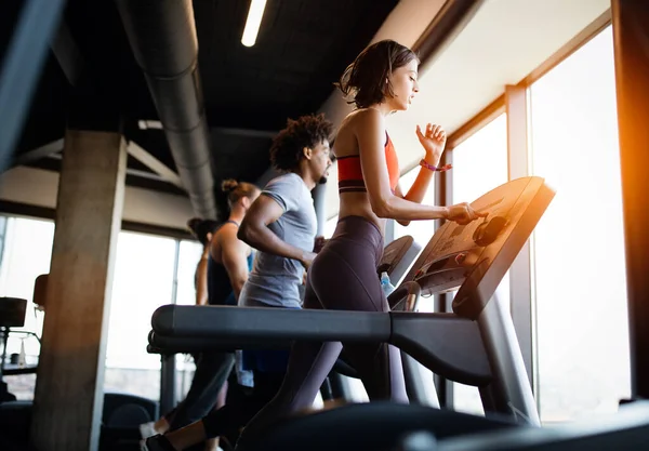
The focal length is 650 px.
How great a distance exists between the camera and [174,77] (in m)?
4.07

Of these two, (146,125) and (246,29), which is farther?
(146,125)

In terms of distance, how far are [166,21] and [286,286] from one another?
1.75 metres

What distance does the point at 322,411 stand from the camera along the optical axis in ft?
1.77

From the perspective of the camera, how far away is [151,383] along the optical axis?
28.7 feet

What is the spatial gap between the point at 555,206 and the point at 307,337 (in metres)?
2.49

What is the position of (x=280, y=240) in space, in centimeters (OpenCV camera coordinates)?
(-15, 5, 217)

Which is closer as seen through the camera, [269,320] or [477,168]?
[269,320]

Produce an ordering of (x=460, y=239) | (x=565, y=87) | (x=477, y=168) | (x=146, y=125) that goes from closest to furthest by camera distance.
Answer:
1. (x=460, y=239)
2. (x=565, y=87)
3. (x=477, y=168)
4. (x=146, y=125)

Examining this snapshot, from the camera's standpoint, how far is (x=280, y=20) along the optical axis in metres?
4.41

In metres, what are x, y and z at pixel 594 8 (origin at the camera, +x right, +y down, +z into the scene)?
(1.19, -0.96, 2.89)

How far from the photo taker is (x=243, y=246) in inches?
118

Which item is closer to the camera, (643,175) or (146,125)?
(643,175)

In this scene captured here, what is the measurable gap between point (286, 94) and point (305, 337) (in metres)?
4.80

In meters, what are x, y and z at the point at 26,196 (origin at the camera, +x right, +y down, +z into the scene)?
(-3.68, -0.36, 8.08)

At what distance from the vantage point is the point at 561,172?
128 inches

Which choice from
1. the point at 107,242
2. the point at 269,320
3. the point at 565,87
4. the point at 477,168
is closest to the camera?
the point at 269,320

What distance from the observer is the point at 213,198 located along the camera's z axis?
24.2ft

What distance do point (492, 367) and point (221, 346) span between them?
1.89ft

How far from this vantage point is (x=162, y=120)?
484cm

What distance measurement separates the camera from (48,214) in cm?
821

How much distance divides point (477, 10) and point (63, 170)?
3.56 metres

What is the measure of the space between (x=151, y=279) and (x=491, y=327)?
7.90 meters
